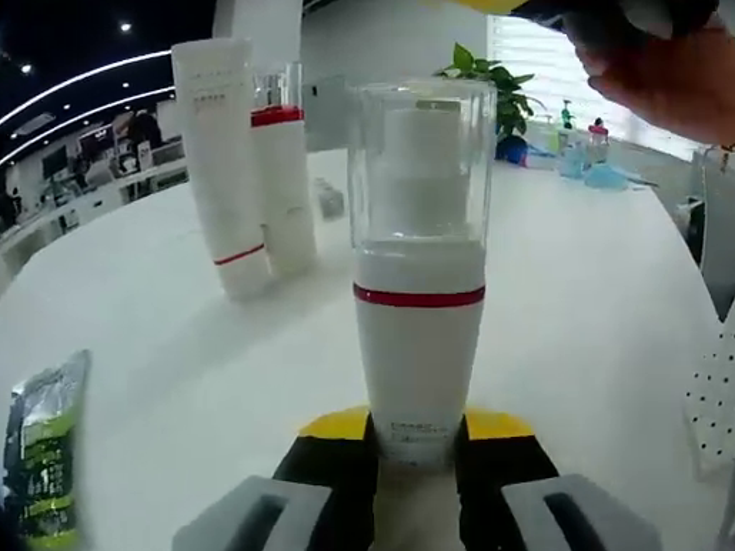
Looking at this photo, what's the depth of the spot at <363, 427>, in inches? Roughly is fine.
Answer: 4
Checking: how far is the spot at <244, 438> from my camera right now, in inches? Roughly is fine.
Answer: 4
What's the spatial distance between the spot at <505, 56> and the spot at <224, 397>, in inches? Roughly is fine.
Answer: 100
